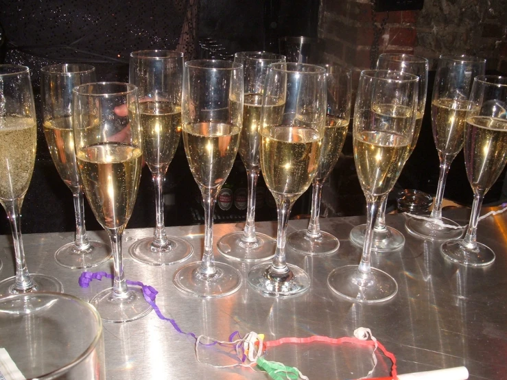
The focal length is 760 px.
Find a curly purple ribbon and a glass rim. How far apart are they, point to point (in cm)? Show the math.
Curly purple ribbon: pixel (149, 299), depth ≈ 67.0 cm
Glass rim: pixel (103, 84), depth ≈ 63.8 cm
Offset across the image ≈ 18.8 cm
Depth offset = 67.0 − 63.8 = 3.2 cm
Total distance = √(offset across the image² + depth offset²) = √(18.8² + 3.2²) = 19.1 cm
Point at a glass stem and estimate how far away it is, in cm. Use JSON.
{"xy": [18, 249], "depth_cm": 68.4}
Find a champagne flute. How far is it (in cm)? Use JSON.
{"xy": [112, 179], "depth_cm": 62.5}
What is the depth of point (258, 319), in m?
0.655
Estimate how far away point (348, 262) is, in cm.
76.9
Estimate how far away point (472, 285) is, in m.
0.725
